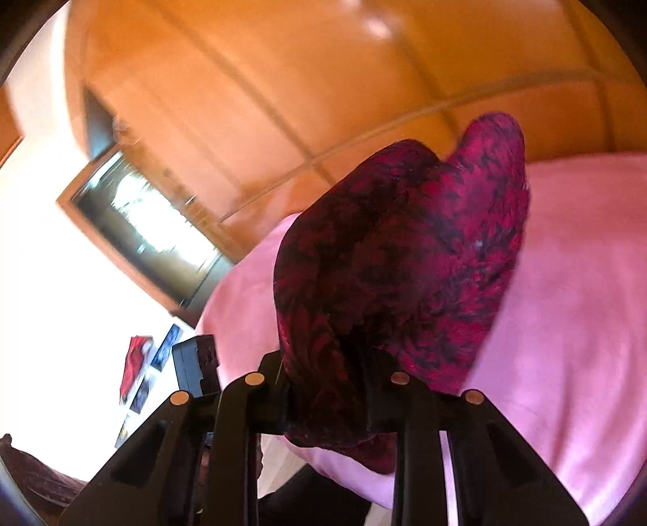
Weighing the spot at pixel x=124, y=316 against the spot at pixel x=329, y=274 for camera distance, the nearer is the spot at pixel x=329, y=274.
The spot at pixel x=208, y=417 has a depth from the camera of 6.5 cm.
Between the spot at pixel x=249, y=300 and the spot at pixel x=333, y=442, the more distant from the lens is the spot at pixel x=249, y=300.
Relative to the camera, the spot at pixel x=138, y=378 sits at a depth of 160.3 cm.
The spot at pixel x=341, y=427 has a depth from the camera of 7.9 cm.
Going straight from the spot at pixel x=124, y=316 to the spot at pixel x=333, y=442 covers 235.4 cm.
